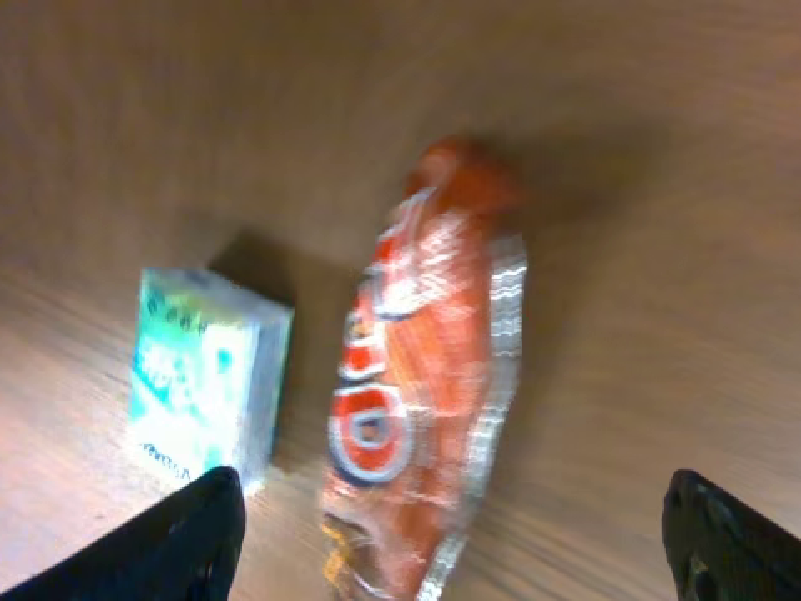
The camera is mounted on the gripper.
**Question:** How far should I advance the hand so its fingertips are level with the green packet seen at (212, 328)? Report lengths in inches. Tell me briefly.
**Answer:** About 3.1 in along the axis.

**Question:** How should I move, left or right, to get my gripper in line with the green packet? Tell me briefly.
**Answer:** left

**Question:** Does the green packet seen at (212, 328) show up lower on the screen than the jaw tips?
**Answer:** No.

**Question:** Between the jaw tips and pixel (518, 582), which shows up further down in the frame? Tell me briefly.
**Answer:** In the frame, pixel (518, 582) appears further down.

